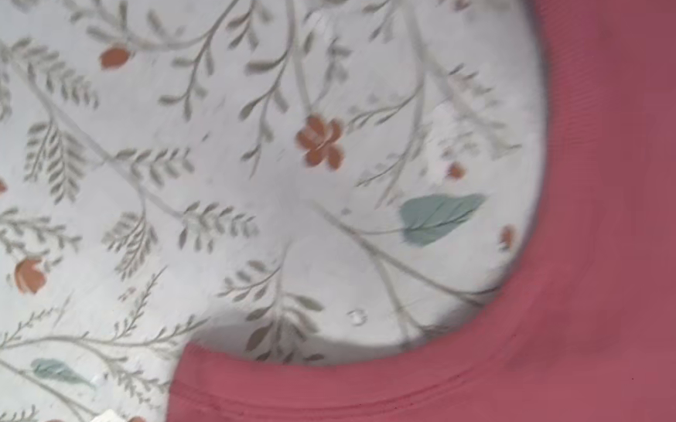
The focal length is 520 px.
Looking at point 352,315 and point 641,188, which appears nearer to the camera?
point 352,315

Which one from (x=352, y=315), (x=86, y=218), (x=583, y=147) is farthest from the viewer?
(x=583, y=147)

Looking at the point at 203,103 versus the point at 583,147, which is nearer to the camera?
the point at 203,103

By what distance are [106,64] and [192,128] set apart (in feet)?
0.121

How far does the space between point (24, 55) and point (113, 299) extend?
0.087m

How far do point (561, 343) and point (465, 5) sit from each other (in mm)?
122

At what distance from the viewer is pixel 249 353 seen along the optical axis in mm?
187

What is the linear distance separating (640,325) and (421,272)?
86 millimetres

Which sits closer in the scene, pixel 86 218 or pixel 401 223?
pixel 86 218

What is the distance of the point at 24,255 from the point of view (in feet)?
0.558

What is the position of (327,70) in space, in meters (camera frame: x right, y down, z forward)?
(-0.006, -0.047, 0.197)

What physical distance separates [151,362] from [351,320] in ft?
0.249

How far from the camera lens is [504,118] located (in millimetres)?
211

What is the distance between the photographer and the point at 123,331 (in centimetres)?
17.7

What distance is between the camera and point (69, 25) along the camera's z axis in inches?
6.98

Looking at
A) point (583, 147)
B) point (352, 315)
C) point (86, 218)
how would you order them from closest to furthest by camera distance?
point (86, 218) → point (352, 315) → point (583, 147)

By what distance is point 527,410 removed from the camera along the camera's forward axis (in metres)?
0.209

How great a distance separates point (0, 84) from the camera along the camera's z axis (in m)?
0.171

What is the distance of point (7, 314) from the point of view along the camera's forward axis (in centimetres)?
16.8

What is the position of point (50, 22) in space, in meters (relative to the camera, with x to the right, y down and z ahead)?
(-0.103, -0.063, 0.176)

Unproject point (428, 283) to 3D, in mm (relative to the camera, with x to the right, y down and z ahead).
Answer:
(31, 26, 203)

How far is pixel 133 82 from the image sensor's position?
182mm

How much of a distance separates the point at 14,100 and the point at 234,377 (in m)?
0.123
